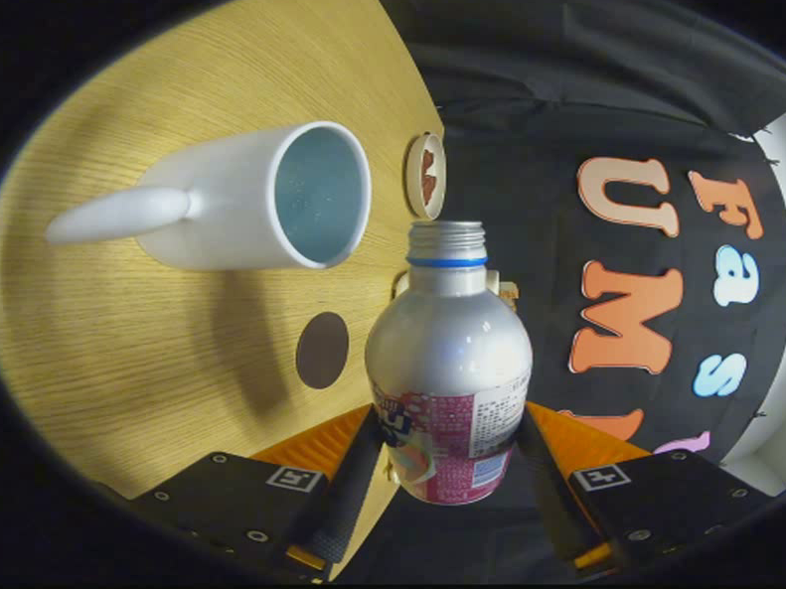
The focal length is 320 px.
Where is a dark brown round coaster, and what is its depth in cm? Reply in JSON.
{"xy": [322, 350], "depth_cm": 32.2}
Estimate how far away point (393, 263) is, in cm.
52.5
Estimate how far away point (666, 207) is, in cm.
71.7
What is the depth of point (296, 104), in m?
0.218
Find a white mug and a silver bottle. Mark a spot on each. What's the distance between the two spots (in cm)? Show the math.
White mug: at (254, 196), depth ≈ 9.2 cm
Silver bottle: at (446, 350), depth ≈ 10.4 cm
Offset across the image ≈ 8.8 cm
Depth offset = 10.4 − 9.2 = 1.2 cm
Total distance = √(offset across the image² + depth offset²) = √(8.8² + 1.2²) = 8.9 cm
